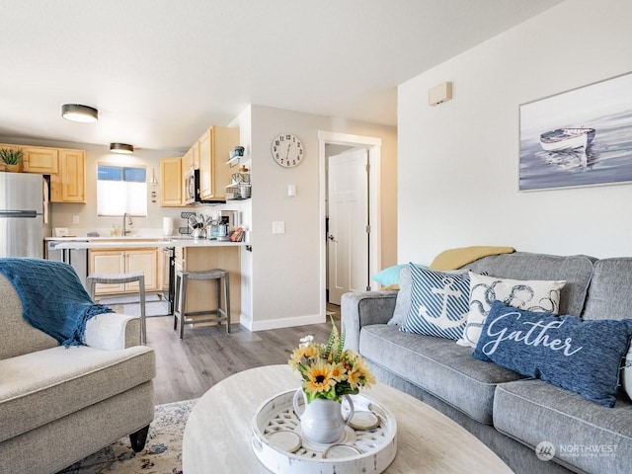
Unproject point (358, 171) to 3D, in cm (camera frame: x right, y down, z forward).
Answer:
(54, -83, 484)

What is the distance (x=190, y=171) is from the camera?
17.8ft

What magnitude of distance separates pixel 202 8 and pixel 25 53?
5.19 feet

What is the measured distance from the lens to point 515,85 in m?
2.46

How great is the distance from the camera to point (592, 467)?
114cm

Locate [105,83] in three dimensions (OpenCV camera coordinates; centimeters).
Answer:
(-187, -136, 341)

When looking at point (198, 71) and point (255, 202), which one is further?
point (255, 202)

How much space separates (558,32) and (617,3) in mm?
299

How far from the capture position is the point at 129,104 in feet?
13.2

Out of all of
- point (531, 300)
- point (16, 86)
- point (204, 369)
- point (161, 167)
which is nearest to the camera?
point (531, 300)

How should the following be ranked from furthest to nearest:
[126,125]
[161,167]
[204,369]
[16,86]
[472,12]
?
[161,167] > [126,125] > [16,86] > [204,369] > [472,12]

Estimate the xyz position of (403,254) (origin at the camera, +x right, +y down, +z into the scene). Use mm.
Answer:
(784, 155, 3443)

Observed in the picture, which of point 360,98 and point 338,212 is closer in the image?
point 360,98

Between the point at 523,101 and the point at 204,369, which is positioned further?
the point at 204,369

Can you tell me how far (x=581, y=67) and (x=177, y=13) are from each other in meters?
2.34

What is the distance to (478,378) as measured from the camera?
1531 millimetres

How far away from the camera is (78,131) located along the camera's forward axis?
5.26 metres

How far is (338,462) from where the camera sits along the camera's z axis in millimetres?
930

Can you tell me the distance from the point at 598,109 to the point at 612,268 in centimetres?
89

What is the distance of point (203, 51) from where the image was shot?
2.81 metres

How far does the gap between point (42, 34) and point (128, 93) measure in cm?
114

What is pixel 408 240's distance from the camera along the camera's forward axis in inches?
134

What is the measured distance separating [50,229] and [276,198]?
4.15m
